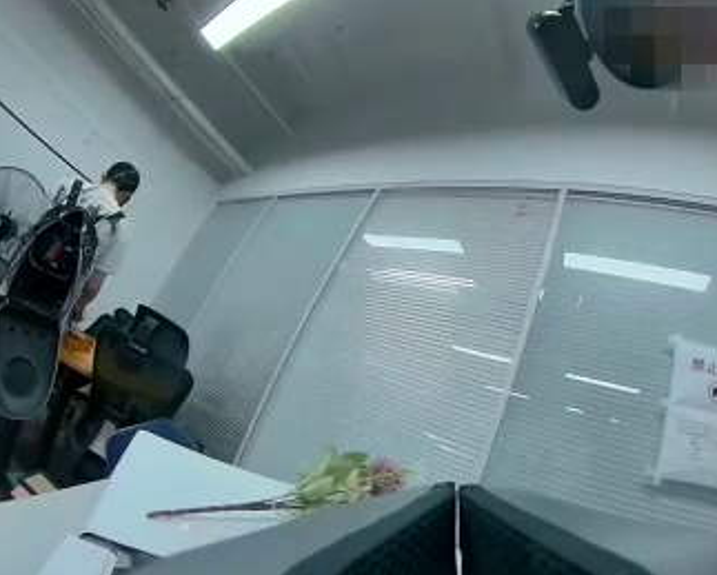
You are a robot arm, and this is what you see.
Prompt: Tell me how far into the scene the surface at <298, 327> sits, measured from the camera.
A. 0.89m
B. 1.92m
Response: B.

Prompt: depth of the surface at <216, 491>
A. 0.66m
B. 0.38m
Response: B.

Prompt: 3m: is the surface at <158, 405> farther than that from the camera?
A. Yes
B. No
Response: B.

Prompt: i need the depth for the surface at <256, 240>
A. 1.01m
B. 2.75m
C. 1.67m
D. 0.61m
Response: B.

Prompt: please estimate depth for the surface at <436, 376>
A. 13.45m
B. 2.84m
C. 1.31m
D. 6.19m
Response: C.

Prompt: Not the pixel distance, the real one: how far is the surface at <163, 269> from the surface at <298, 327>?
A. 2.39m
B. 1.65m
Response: A.

